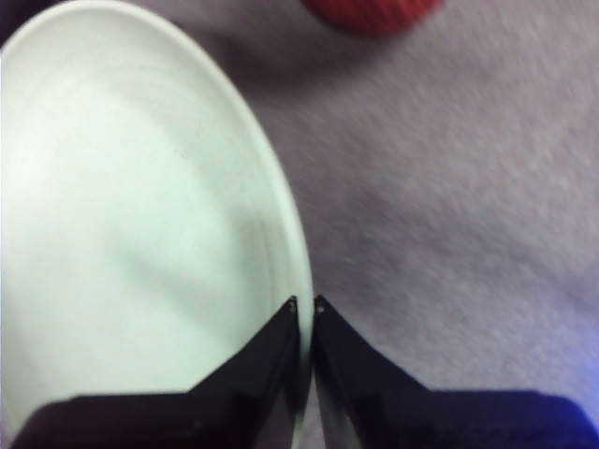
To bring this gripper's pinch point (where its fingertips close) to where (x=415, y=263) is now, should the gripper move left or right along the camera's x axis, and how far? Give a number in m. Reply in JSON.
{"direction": "right", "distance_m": 0.043}

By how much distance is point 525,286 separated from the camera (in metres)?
0.16

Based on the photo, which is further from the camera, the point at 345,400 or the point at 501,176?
the point at 501,176

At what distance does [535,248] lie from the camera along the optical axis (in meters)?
0.16

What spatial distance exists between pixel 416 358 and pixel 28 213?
0.606 ft

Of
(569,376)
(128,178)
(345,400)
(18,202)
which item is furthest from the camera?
(18,202)

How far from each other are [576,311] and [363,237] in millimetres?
82

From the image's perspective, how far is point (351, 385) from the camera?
0.08 metres

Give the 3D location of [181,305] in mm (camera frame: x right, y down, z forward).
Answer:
(-52, 33, 175)

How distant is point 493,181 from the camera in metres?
0.17

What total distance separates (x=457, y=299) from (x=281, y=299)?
7.0 cm

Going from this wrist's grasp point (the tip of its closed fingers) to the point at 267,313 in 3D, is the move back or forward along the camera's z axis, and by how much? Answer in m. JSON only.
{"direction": "forward", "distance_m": 0.033}

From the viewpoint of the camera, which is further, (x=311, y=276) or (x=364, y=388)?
(x=311, y=276)

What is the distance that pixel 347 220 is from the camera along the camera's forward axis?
7.14 inches

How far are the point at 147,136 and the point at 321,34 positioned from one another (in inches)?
3.53

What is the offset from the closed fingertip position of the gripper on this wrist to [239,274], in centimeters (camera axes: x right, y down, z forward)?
(-2.7, -1.1, 3.9)

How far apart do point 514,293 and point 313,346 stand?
0.09 m

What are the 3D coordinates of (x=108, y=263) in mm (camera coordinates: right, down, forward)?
(-88, 17, 189)

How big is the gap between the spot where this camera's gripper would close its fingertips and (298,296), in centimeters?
0.9

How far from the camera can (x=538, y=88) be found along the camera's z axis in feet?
0.55

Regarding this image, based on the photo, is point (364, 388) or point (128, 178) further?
point (128, 178)

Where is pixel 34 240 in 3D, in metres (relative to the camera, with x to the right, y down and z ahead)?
(-0.127, 0.007, 0.199)

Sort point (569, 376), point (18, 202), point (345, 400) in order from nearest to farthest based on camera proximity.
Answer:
point (345, 400)
point (569, 376)
point (18, 202)

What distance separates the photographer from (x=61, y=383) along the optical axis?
0.20 meters

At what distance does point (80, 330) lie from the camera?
19.5 cm

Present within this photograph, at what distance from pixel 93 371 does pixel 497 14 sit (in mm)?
231

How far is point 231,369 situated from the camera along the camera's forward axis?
3.46 inches
